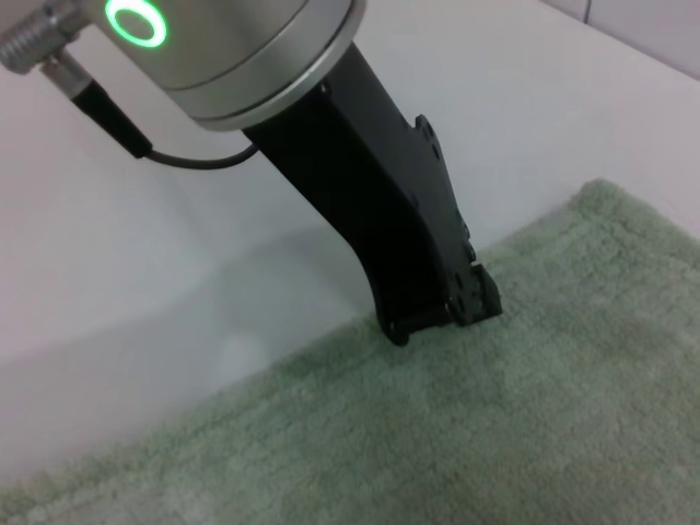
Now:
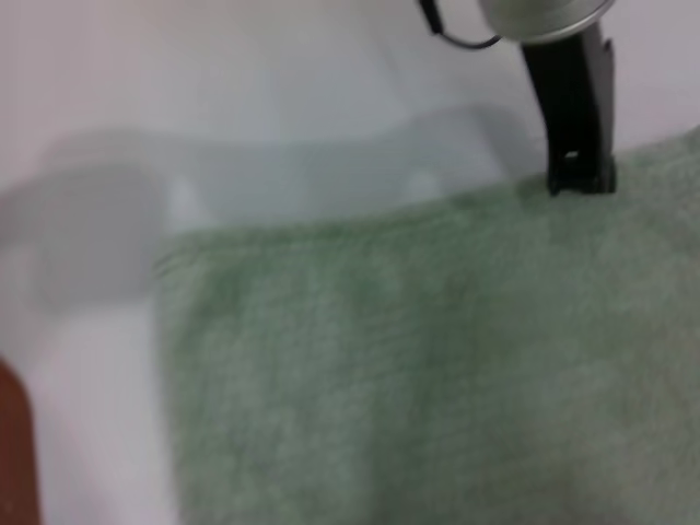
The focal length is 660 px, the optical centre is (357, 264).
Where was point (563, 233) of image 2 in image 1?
[448, 371]
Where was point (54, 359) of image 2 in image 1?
out of view
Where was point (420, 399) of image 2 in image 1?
out of view
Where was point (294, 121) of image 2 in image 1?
[53, 318]
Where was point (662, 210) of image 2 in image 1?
[571, 303]
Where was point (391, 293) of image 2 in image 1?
out of view
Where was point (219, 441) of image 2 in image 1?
out of view
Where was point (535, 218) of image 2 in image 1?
[404, 360]
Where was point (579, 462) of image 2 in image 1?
out of view
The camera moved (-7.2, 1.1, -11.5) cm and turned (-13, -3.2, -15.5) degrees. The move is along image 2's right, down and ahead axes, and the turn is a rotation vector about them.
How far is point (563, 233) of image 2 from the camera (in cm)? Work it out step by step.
Match in image 1: (448, 371)
Lens distortion: small
With the camera's turn undone = (448, 371) rotated by (13, 3.2, 15.5) degrees = (472, 248)
Parallax in x = 472 - 563 = -91 px
Pixels from centre = 472 - 357 = 115 px
Depth = (focal length · move right - pixels from centre · move ahead) / parallax = (660 · (-7.2) - 115 · (-11.5)) / (-91) = (-4752 - (-1322.5)) / (-91) = -3429.5 / (-91) = 37.7 cm
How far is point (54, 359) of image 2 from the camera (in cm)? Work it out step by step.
Match in image 1: out of view, so can't triangulate
Depth ≈ 32.2 cm
